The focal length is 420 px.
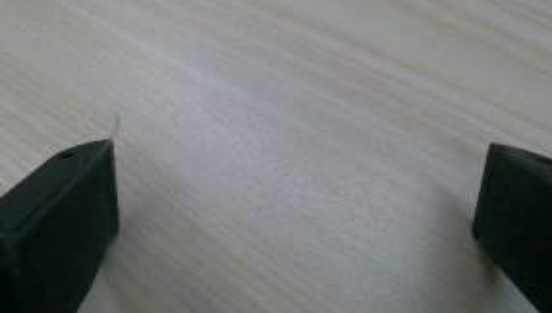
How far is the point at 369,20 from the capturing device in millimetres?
132

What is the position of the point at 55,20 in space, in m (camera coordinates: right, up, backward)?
(-0.070, 0.043, -0.127)

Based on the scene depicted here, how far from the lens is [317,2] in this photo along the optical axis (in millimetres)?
134

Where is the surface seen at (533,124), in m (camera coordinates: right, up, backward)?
(0.071, 0.009, -0.119)

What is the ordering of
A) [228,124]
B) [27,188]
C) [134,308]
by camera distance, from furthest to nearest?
[228,124]
[134,308]
[27,188]

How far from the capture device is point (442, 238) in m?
0.104

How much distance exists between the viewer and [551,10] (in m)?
0.136

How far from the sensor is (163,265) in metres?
0.098

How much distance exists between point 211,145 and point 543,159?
0.074m

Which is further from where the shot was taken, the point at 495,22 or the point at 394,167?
the point at 495,22

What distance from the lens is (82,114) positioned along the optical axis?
4.47 inches

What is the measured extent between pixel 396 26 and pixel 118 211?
0.322ft

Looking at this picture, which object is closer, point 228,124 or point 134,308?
point 134,308

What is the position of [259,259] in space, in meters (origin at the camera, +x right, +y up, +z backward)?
(-0.004, -0.024, -0.100)

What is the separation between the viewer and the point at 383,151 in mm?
113

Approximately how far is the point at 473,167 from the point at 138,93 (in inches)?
3.68

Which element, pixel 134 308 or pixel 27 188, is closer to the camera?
pixel 27 188

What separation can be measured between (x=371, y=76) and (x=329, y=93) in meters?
0.014

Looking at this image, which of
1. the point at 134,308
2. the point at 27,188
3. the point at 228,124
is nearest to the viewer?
the point at 27,188

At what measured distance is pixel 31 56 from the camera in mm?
121

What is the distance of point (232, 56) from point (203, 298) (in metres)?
0.068

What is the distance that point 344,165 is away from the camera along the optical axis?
0.111 m

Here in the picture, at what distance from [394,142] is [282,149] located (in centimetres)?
3.0
